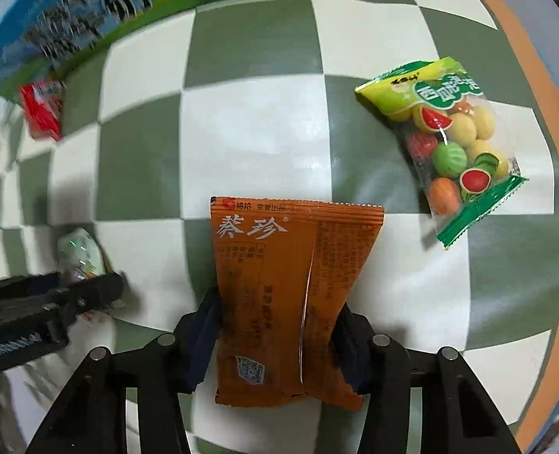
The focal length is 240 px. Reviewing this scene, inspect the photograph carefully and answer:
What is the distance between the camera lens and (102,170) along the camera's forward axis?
15.8 cm

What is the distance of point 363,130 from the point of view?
0.131 meters

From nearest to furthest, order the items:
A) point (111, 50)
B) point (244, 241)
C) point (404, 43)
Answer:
point (244, 241) < point (404, 43) < point (111, 50)

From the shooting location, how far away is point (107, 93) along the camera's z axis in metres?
0.155

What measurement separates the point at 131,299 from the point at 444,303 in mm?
223

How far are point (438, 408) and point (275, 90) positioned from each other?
0.577 feet

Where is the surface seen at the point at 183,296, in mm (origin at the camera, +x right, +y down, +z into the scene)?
(-65, 47, 153)

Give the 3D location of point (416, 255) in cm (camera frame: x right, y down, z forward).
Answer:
(8.1, 1.6, 12.7)

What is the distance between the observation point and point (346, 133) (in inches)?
5.23

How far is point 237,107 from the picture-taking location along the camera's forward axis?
14.1 centimetres

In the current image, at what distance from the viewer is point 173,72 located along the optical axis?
0.145m

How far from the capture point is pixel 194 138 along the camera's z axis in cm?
14.6

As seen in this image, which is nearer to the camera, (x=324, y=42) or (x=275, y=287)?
(x=275, y=287)

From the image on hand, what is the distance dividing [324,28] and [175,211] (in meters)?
0.170

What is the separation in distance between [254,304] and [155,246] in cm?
9.8

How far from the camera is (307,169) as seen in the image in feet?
0.452

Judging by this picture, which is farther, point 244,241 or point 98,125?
point 98,125

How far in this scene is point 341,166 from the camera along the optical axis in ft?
0.441

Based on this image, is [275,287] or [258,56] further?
[258,56]

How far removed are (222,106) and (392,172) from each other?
0.113 m

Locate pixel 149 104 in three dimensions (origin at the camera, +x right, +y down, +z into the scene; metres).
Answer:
(-0.097, -0.094, 0.149)

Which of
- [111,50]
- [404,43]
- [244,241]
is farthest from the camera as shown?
[111,50]

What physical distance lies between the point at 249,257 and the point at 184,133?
0.354ft
